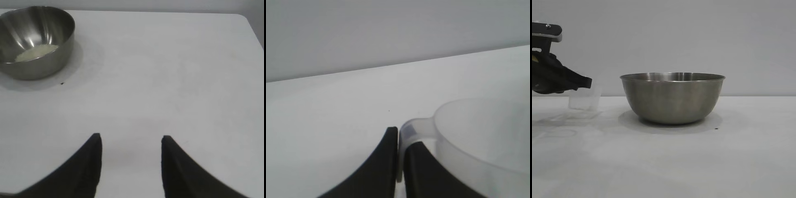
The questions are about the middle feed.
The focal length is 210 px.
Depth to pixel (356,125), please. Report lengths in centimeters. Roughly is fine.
24 cm

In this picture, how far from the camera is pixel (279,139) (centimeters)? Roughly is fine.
24 cm

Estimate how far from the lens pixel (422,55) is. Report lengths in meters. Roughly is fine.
0.36 m

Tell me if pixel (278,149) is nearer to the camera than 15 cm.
Nope

